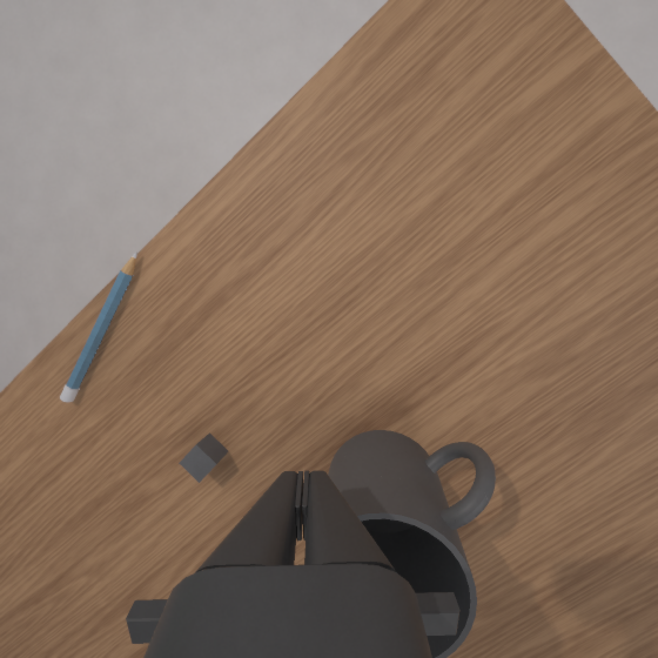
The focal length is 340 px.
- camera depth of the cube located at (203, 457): 10.2 in
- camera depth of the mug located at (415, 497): 7.1 in
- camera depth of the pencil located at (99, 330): 10.8 in
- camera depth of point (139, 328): 11.0 in
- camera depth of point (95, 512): 11.9 in
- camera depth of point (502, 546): 10.1 in
